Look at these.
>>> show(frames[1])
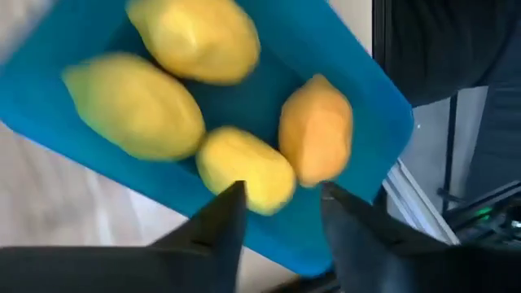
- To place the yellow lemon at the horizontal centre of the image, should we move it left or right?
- Right
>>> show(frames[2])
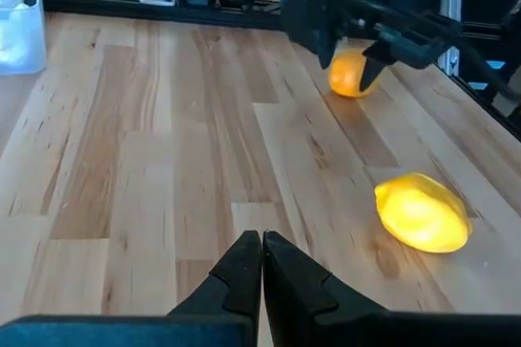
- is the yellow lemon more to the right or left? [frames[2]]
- Right
